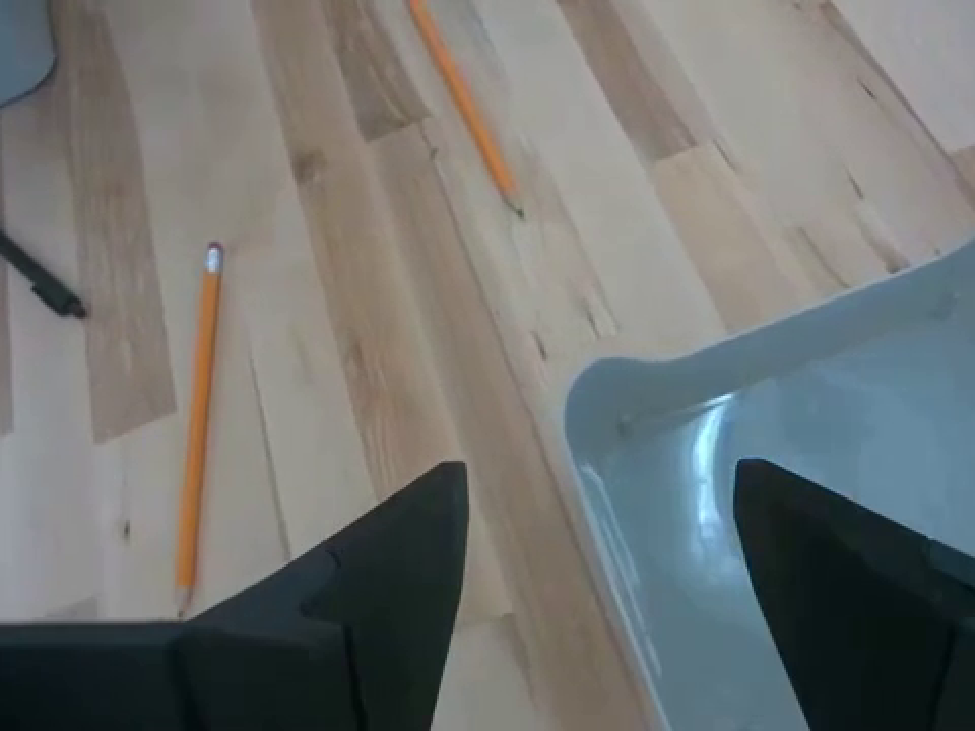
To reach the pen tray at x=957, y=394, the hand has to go right.
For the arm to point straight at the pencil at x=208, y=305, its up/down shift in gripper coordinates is 0.033m down.
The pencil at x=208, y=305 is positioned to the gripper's left.
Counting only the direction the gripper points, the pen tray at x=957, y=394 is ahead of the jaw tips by 0.153m.
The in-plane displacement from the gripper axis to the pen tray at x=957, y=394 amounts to 0.161m right and 0.048m down.
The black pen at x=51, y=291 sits 0.379m from the gripper's fingertips.
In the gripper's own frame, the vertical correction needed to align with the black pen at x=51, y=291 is 0.030m down.
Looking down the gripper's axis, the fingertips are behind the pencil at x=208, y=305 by 0.237m.
